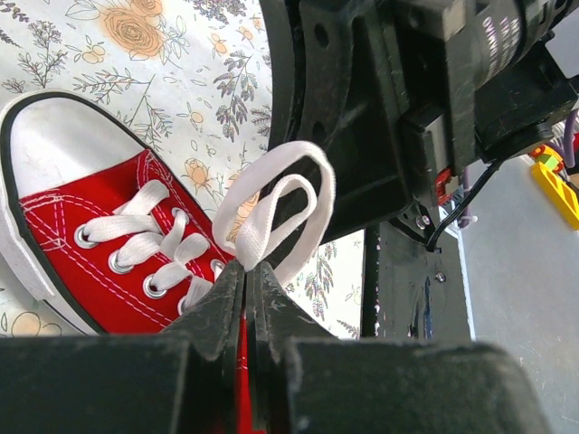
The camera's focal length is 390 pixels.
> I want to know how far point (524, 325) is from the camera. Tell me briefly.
44.9 cm, roughly.
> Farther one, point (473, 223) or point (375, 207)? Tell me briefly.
Point (473, 223), it's more distant.
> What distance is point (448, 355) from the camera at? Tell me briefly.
Looks like 3.3 cm.
